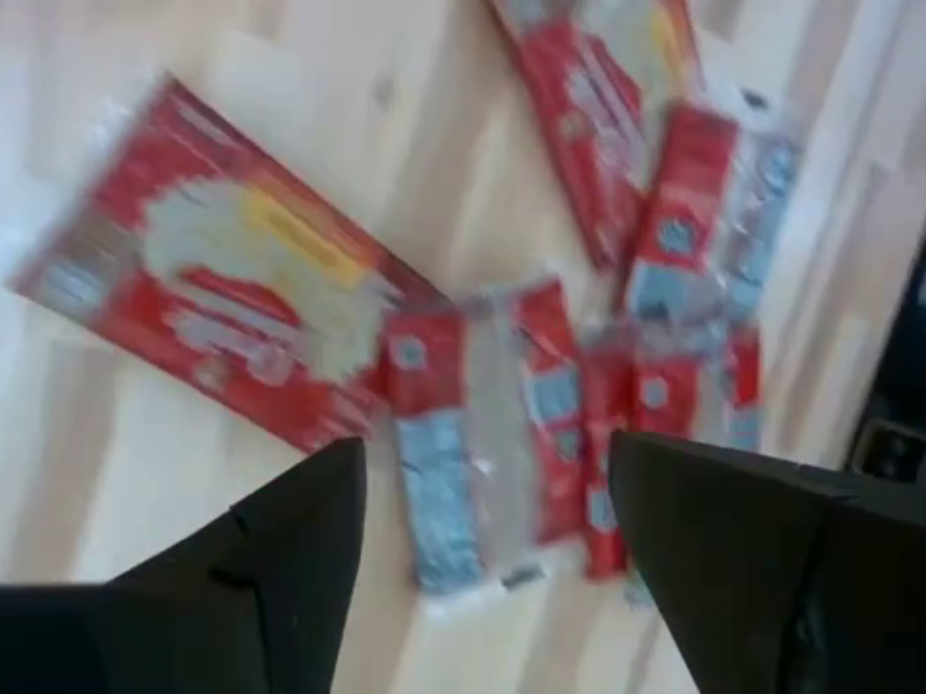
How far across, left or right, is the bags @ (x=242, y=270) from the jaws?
Left 96 millimeters
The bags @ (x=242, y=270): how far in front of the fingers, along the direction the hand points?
186 millimeters
